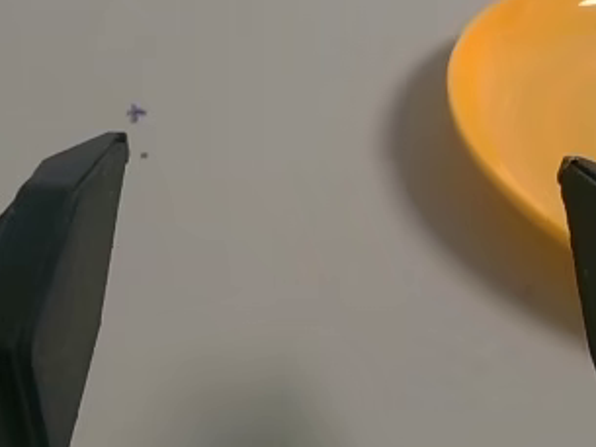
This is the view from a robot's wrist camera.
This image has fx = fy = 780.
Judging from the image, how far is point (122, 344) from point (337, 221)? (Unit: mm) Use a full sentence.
A string stretched from point (122, 344) to point (337, 221) would measure 70 mm.

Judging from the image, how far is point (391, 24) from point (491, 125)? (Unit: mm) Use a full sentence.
A string stretched from point (391, 24) to point (491, 125) would measure 84 mm.

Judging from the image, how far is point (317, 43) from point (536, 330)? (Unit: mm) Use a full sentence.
A string stretched from point (317, 43) to point (536, 330) would measure 151 mm.

